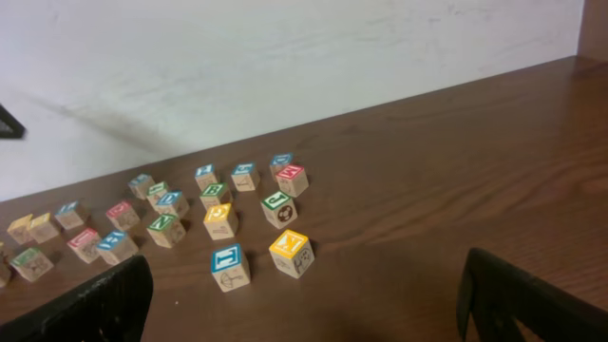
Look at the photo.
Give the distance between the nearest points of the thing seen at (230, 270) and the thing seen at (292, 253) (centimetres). About 2.4 cm.
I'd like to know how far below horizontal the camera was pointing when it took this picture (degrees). About 31°.
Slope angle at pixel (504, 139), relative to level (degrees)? About 0°.
